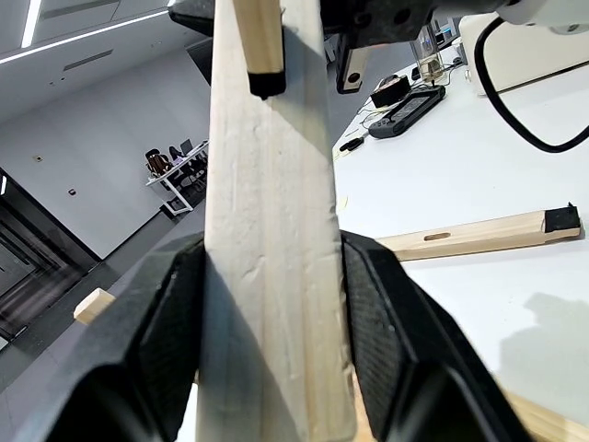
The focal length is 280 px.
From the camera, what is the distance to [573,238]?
0.281 meters

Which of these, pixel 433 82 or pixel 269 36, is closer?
pixel 269 36

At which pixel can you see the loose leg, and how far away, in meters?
(479,236), 0.325 meters

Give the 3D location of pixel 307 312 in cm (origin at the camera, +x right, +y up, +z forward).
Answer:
(0.5, -2.2, 7.4)

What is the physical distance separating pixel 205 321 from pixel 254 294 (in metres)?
0.015

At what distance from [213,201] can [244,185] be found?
1.0cm

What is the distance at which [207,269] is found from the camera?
0.256 feet

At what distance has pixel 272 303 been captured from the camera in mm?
75

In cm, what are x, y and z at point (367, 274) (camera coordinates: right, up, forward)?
(1.8, -1.0, 6.3)

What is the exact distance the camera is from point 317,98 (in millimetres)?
93

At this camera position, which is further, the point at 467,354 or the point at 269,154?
the point at 269,154

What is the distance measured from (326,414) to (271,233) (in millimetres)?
48

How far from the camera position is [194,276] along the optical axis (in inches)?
2.84

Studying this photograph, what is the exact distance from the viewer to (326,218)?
82 millimetres

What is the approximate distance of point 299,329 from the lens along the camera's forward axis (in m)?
0.073

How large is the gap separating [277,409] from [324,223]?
1.94 inches

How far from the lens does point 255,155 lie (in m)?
0.088
